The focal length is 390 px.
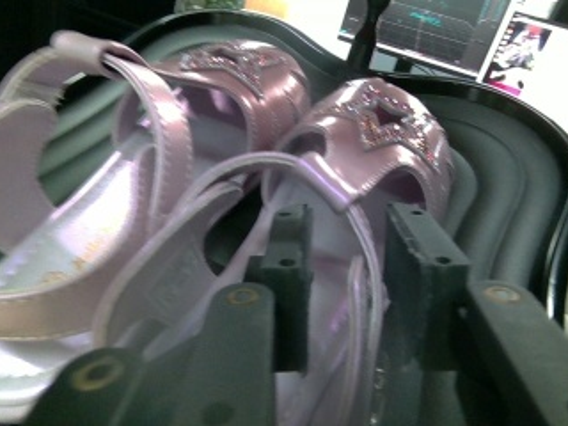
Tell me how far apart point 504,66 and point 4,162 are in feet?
5.376

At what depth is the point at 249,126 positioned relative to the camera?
0.157 m

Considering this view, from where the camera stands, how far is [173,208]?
4.15 inches

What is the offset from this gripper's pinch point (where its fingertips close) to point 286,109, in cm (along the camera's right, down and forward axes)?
(-1.6, -5.2, 6.0)

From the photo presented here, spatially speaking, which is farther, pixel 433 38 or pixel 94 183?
pixel 433 38

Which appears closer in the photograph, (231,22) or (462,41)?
(231,22)

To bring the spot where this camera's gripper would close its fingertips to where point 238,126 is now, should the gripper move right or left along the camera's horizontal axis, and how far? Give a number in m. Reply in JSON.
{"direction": "left", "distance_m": 0.038}

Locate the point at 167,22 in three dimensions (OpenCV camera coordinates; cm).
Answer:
(-7.9, -13.1, 27.0)

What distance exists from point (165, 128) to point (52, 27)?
159.2cm

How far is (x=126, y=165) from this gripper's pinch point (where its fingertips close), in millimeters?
100

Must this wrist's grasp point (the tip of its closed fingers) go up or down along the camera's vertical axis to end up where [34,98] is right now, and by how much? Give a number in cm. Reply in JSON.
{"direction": "up", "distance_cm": 4.0}

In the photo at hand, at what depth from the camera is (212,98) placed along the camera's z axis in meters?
0.177

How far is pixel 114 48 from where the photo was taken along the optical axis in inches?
4.33

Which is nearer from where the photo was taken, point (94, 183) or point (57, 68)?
point (57, 68)

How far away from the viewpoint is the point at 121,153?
0.547 feet

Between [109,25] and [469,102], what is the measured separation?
1.403 metres

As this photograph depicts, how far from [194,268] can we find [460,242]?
0.392ft

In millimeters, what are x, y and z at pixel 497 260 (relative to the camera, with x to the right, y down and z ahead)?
(93, 21, 161)

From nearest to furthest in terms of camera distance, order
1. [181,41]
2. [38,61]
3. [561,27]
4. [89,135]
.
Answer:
[38,61], [89,135], [181,41], [561,27]

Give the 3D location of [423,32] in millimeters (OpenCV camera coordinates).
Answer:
(548, -709, 1471)

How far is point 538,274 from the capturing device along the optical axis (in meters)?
0.150

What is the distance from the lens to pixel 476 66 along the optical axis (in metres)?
1.425

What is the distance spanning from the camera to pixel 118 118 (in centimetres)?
16.7

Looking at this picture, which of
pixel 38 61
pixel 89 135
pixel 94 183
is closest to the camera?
pixel 38 61

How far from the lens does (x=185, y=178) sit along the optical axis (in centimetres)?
10.9

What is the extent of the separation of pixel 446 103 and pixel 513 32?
144.8 centimetres

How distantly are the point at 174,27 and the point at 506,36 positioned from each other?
1.486m
